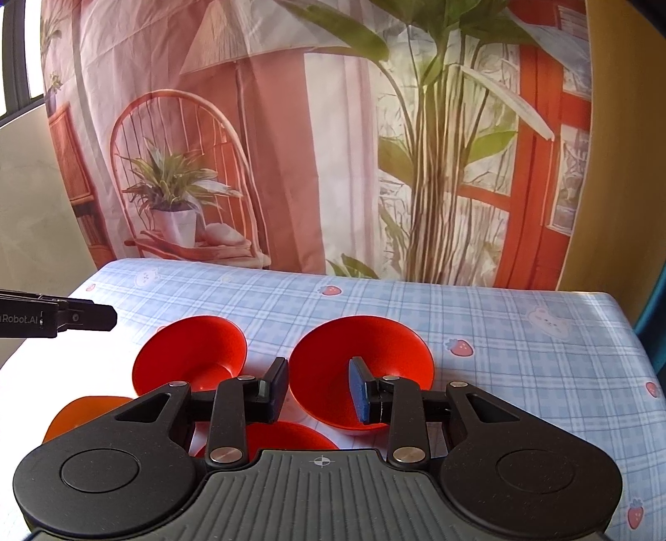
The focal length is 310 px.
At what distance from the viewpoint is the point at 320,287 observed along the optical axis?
42.6cm

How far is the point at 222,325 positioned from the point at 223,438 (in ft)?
0.838

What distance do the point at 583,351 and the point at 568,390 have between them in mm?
72

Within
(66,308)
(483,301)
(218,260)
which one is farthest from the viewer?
(218,260)

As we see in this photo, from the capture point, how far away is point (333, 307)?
388 mm

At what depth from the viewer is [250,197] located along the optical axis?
0.518 metres

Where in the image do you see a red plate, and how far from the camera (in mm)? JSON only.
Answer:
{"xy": [287, 435], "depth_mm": 207}

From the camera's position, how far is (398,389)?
0.088 m

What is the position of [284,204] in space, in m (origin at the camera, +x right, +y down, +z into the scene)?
(-0.061, -0.146, 0.511)

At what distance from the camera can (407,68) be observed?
0.311 m

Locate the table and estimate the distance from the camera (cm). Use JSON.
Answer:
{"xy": [520, 333], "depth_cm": 30.9}

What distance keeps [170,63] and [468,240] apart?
578 millimetres

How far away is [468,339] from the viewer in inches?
12.45

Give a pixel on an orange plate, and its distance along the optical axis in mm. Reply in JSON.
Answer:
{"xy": [79, 414], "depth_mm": 228}

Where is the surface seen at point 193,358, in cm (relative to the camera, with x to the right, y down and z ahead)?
(-13.7, 7.3, 31.4)

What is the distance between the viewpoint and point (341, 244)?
0.516 meters

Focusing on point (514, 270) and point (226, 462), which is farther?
point (514, 270)

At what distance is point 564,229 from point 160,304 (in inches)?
23.62

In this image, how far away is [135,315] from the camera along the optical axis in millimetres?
407

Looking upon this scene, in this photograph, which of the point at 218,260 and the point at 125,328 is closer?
the point at 125,328
